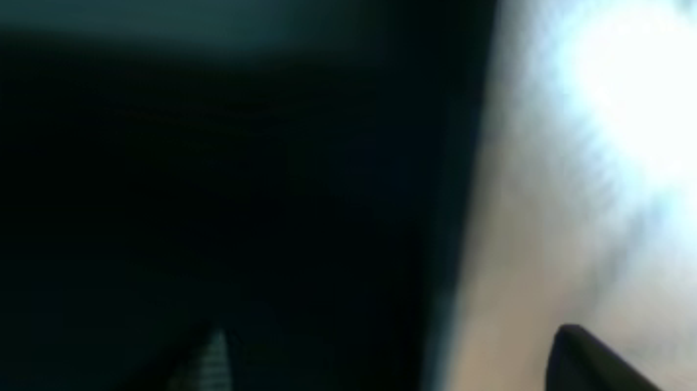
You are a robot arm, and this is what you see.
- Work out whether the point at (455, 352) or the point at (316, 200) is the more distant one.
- the point at (455, 352)
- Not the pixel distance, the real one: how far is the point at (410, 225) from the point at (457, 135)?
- 34 mm
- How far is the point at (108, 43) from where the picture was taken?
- 166 mm
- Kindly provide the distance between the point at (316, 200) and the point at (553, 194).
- 68 mm
